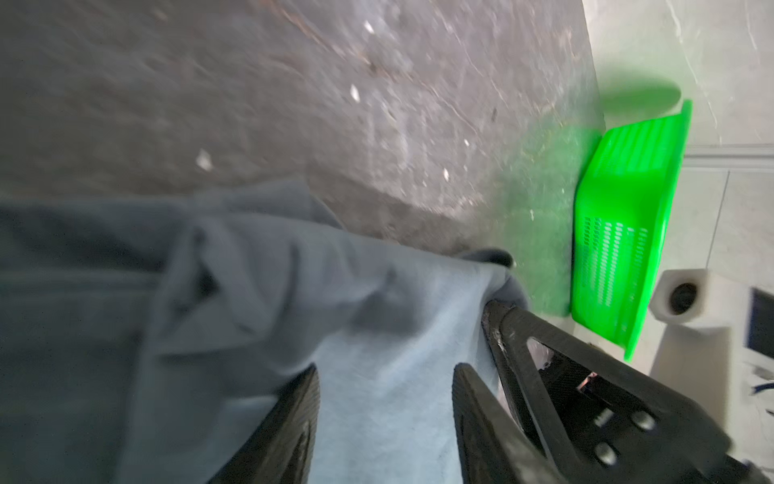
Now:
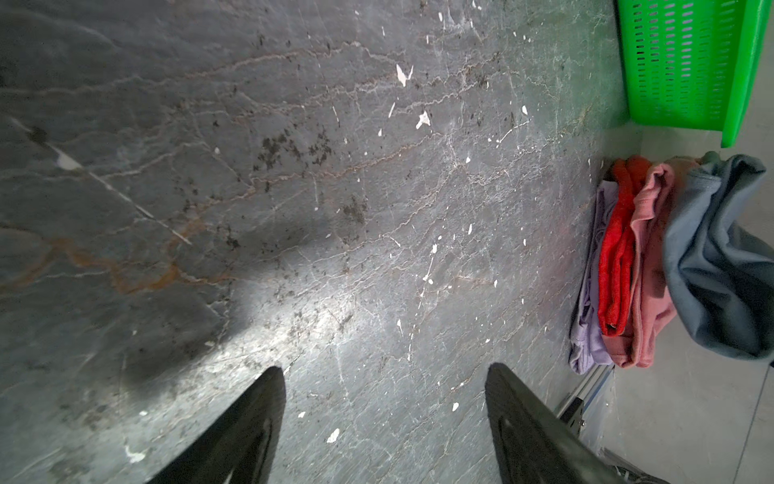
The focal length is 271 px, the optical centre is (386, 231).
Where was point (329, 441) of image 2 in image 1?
out of view
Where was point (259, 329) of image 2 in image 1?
out of view
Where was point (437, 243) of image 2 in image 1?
hidden
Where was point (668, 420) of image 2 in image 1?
out of view
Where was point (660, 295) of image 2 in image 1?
hidden
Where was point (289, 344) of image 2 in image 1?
out of view
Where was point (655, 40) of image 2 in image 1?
[591, 283]
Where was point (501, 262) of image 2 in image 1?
hidden
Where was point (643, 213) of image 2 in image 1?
hidden
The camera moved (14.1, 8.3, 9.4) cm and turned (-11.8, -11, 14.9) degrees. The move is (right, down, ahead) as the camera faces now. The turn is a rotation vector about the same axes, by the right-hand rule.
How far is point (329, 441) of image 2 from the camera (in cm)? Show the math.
Match in image 1: out of view, so can't triangulate
Depth by eye ≈ 14.4 cm
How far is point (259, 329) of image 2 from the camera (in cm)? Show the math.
Match in image 1: out of view, so can't triangulate
Depth by eye ≈ 11.3 cm
